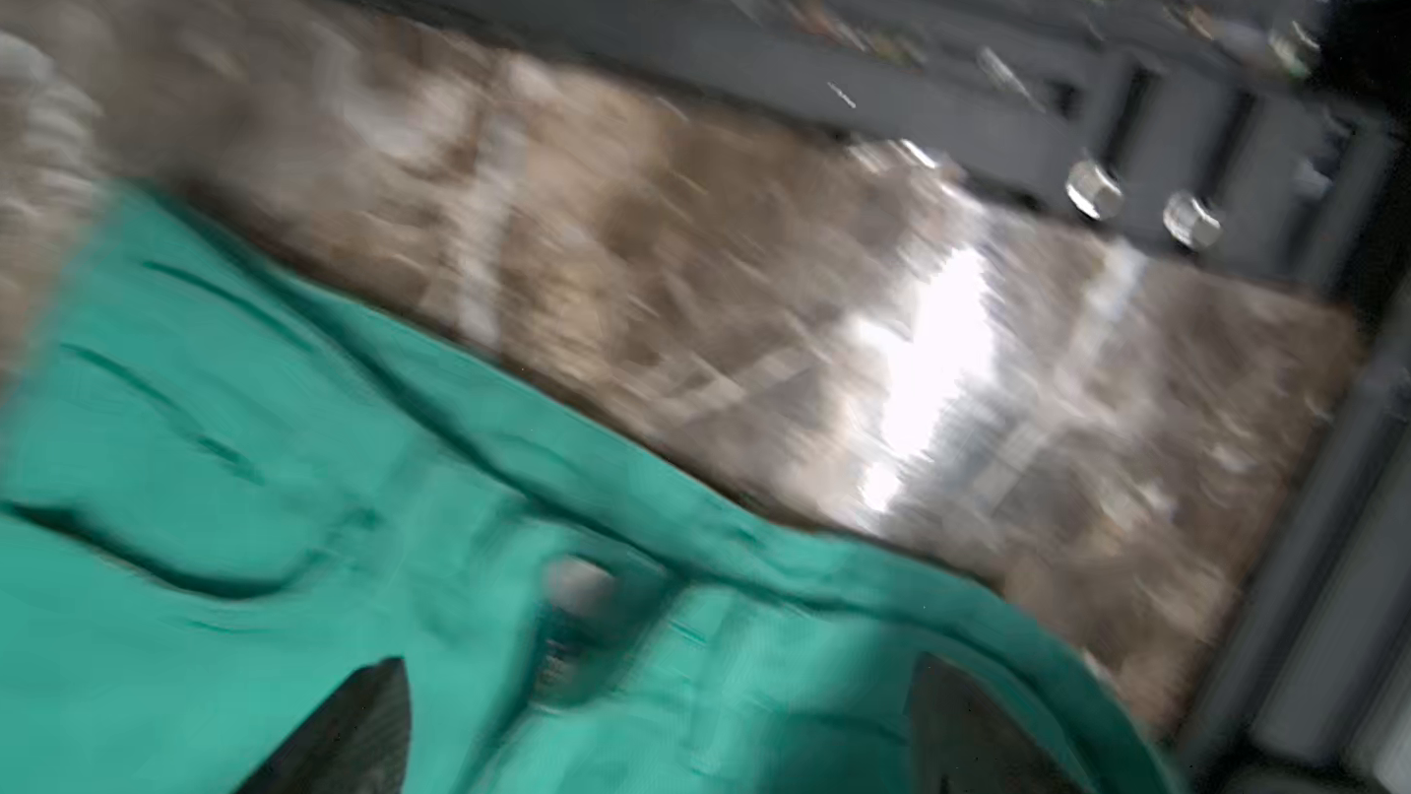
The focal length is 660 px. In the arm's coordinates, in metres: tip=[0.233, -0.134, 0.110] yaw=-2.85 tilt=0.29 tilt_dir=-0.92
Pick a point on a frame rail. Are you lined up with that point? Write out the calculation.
Frame rail: pixel (839, 43)
Spot straight below the gripper: (688, 426)
Error right in the image ≈ 0.040 m
Error up in the image ≈ 0.102 m
Image right, in the arm's axes = (cos(yaw), sin(yaw)) = (cos(-2.85), sin(-2.85)) = (-0.958, -0.287)
Image up, in the arm's axes = (-sin(yaw), cos(yaw)) = (0.287, -0.958)
Move = error right × image right + error up × image up = 0.040 × (-0.958, -0.287) + 0.102 × (0.287, -0.958) = (-0.009, -0.109) m
New position = tip + move = (0.233, -0.134) + (-0.009, -0.109) = (0.224, -0.243) m
Length of the move = √((-0.009)² + (-0.109)²) = 0.109 m
Lined up (within 0.02 m)? 0.109 ≥ 0.02, so no
